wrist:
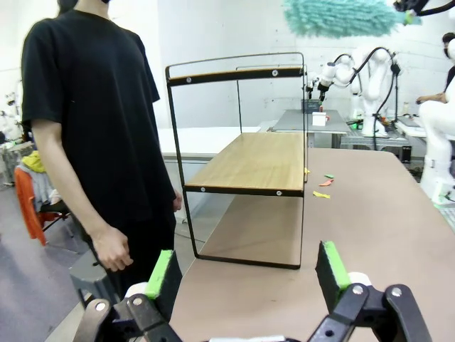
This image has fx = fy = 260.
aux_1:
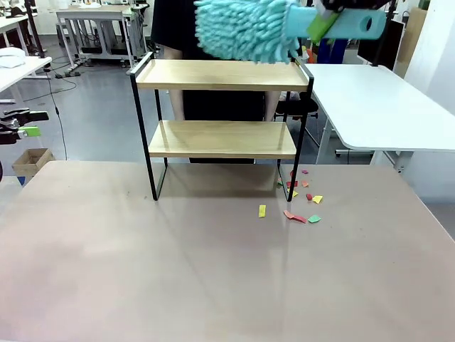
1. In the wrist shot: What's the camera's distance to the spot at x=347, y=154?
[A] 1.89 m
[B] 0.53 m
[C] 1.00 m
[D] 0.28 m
C
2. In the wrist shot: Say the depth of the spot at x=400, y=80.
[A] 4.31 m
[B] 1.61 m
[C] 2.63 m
C
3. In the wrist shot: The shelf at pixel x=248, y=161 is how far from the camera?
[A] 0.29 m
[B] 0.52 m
B
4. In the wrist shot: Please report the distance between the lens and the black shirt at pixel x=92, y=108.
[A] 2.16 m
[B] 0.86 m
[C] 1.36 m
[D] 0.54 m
D
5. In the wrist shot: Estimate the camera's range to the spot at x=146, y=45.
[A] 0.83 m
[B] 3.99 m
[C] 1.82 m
C
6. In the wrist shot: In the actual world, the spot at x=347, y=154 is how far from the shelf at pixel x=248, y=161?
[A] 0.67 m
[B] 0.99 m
A
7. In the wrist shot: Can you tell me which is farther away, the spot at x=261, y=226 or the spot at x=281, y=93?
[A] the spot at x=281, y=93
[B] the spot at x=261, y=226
A
